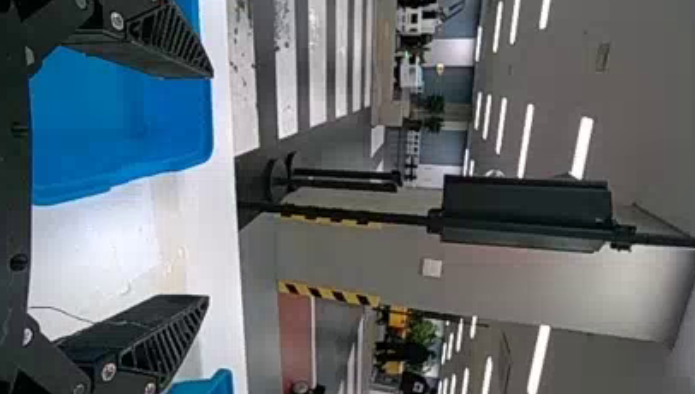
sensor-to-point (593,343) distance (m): 3.40
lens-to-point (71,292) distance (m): 0.36
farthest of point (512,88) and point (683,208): point (512,88)
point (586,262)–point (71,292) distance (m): 2.65
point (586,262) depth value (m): 2.32
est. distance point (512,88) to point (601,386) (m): 5.48
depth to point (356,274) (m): 2.72
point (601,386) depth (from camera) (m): 3.17
